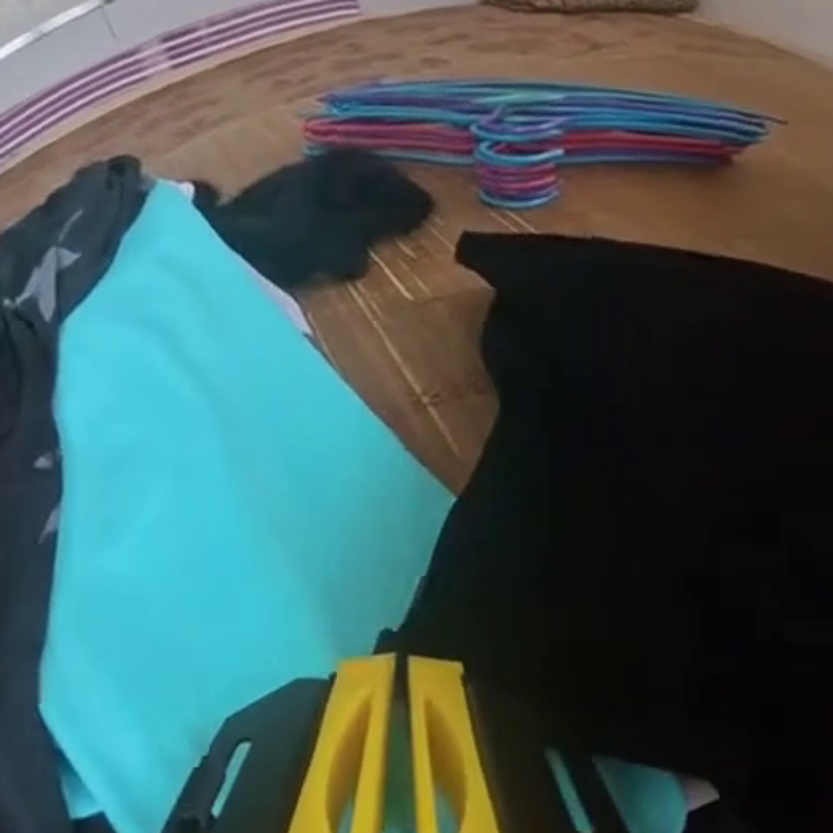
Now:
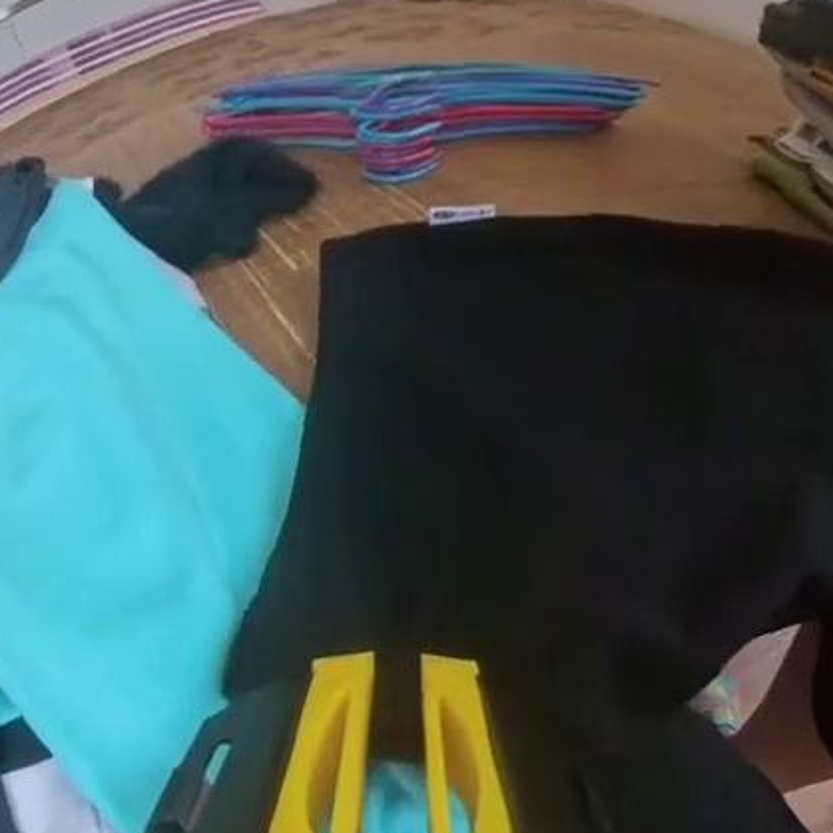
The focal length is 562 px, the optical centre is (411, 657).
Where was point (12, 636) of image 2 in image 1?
[93, 719]
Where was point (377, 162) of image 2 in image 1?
[496, 185]
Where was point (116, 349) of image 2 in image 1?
[216, 383]
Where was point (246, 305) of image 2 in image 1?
[355, 335]
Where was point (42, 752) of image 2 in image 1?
out of view
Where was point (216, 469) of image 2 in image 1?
[323, 529]
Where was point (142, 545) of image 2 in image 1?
[245, 624]
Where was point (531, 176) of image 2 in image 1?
[652, 210]
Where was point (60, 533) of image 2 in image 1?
[152, 602]
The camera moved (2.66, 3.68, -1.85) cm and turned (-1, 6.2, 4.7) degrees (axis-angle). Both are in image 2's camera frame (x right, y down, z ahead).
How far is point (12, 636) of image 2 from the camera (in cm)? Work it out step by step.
Match in image 1: (93, 719)
Lens distortion: too large to triangulate
Estimated depth ≈ 18.0 cm
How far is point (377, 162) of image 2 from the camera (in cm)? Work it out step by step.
Match in image 1: (496, 185)
Lens distortion: too large to triangulate
Estimated depth ≈ 40.5 cm
